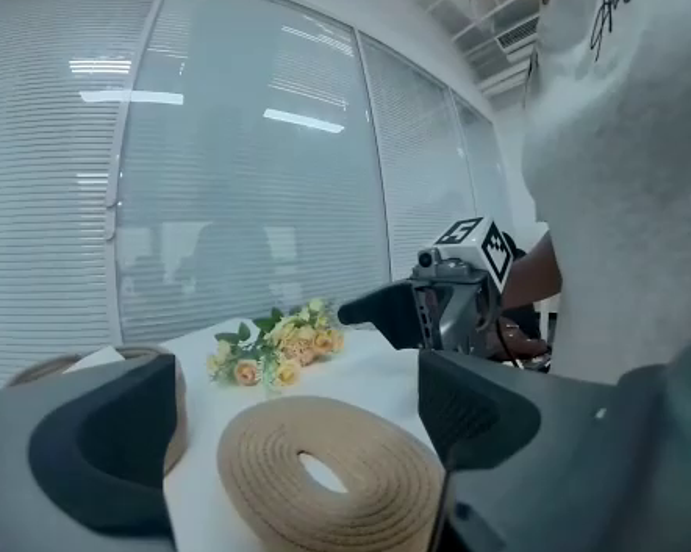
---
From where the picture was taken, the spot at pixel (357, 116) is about 1004 millimetres away.
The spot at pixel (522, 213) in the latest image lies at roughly 2375 millimetres from the camera.
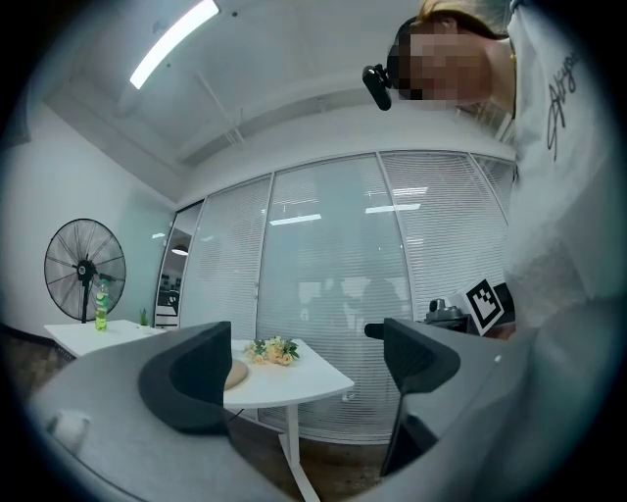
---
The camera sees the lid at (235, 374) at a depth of 357 millimetres.
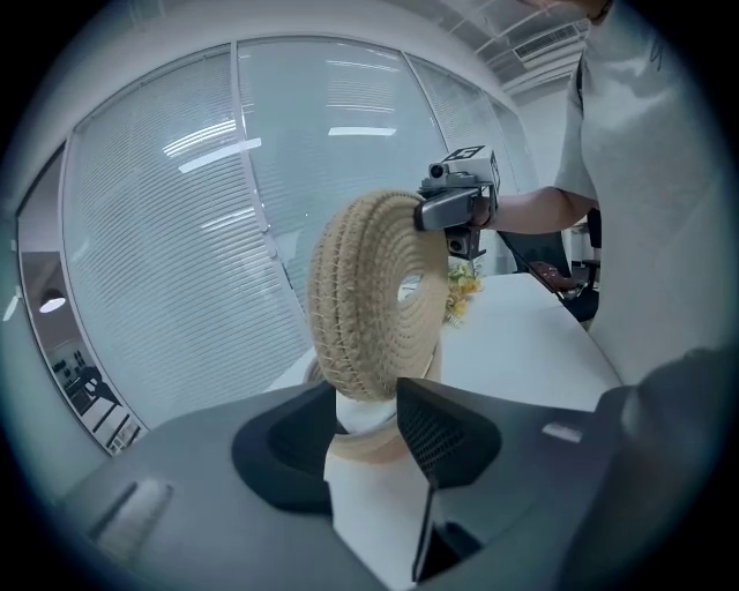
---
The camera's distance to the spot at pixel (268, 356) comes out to 626 millimetres.
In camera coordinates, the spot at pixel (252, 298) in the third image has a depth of 576 millimetres.
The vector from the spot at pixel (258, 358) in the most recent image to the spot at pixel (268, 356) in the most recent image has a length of 45 millimetres.
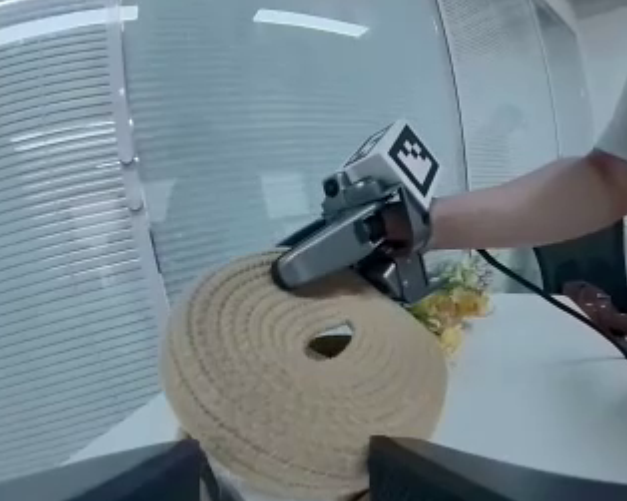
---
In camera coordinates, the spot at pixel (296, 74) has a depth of 735 millimetres.
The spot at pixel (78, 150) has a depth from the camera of 510 millimetres.
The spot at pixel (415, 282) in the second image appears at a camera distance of 822 millimetres.
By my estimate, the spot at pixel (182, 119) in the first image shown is 549 millimetres from the camera.
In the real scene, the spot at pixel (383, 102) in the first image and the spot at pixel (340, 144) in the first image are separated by 514 millimetres, point to point.
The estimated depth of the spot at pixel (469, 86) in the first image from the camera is 1983 millimetres.
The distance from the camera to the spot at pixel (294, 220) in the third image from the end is 1218 millimetres.
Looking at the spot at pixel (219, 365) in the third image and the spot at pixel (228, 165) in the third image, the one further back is the spot at pixel (219, 365) in the third image.
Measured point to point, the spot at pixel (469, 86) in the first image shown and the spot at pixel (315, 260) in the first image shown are 2712 millimetres apart.
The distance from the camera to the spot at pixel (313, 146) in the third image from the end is 1481 millimetres.
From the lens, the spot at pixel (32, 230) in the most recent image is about 472 millimetres away.
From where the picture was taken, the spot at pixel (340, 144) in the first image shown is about 945 millimetres away.
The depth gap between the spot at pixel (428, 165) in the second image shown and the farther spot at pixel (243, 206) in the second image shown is 408 millimetres.
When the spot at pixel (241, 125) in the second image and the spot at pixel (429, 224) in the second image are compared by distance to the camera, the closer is the spot at pixel (429, 224) in the second image.
